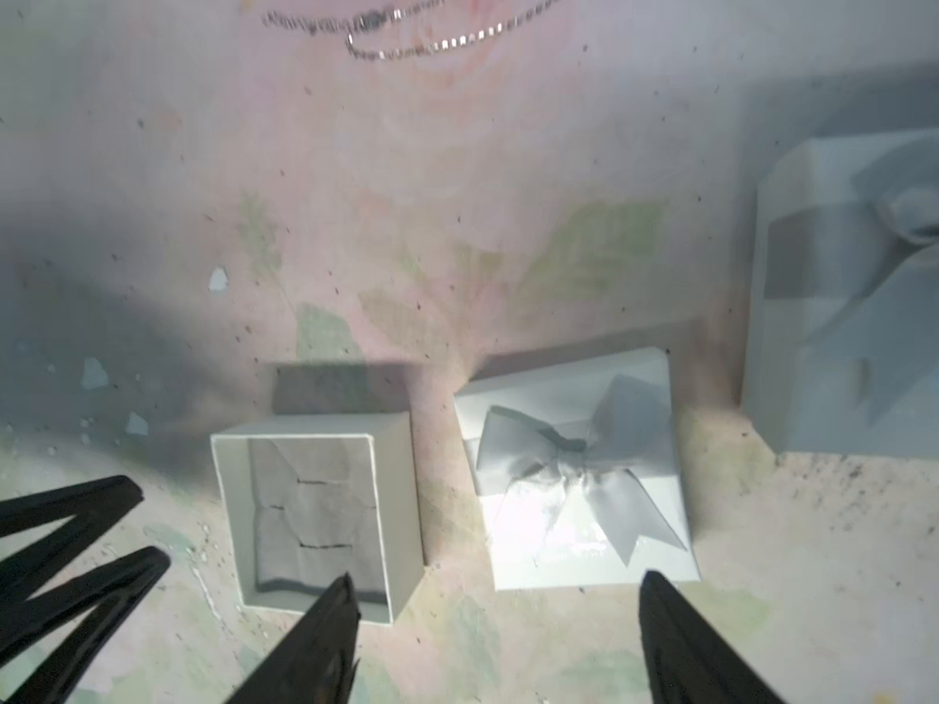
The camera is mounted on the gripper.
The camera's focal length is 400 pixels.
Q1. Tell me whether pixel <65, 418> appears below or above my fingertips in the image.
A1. above

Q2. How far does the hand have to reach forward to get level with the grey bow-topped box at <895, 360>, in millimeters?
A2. 30 millimeters

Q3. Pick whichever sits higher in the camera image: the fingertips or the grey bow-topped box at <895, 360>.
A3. the grey bow-topped box at <895, 360>

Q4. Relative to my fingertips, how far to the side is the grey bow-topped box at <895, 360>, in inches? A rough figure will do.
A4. right: 4 inches

